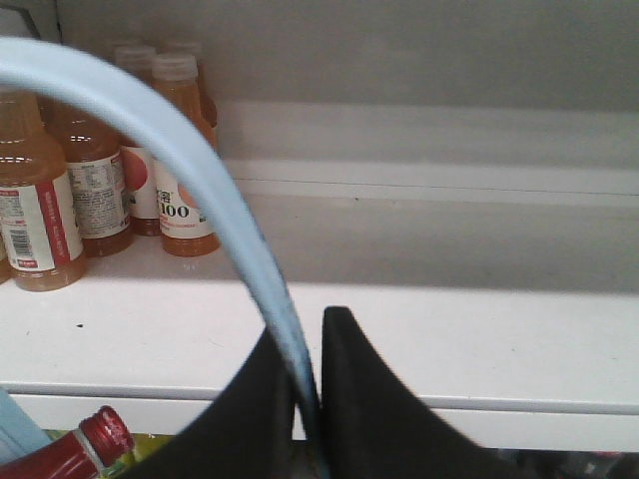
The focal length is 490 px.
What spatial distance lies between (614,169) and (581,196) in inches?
1.97

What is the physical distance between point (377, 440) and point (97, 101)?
6.2 centimetres

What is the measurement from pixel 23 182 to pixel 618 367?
498mm

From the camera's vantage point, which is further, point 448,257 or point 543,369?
point 448,257

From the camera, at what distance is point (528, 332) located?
1.381 feet

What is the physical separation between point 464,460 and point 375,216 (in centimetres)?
53.4

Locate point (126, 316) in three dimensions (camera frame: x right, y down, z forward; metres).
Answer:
(-0.143, 0.078, 0.390)

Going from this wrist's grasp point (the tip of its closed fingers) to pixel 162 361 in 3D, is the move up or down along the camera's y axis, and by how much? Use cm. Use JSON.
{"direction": "down", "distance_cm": 7.3}

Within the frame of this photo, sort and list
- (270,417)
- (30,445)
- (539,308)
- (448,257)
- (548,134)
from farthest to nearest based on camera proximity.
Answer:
1. (548,134)
2. (448,257)
3. (539,308)
4. (30,445)
5. (270,417)

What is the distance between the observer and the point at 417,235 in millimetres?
563

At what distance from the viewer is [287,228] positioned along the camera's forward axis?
21.29 inches

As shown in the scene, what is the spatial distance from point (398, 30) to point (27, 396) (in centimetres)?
50.3

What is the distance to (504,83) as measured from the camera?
0.593 m

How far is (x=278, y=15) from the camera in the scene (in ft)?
1.860

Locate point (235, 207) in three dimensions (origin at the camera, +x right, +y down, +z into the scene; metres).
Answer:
(-0.013, -0.002, 0.084)

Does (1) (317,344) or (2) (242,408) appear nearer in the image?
(2) (242,408)

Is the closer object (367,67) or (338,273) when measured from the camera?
(338,273)

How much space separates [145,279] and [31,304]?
0.089m

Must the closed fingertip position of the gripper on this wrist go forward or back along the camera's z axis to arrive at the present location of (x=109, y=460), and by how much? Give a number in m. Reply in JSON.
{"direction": "forward", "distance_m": 0.092}

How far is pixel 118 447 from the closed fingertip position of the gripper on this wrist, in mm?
143

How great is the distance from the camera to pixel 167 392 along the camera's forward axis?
0.350 m

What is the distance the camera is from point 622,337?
42.9cm

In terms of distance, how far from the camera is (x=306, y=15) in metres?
0.566

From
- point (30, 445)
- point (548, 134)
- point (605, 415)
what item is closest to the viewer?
point (30, 445)

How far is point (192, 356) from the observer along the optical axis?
360 millimetres

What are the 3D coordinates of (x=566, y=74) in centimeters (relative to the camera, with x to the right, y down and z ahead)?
(30.3, -16.9, 58.6)

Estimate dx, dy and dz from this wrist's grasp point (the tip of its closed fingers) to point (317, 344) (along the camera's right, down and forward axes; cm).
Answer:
(0.6, 6.8, 26.1)
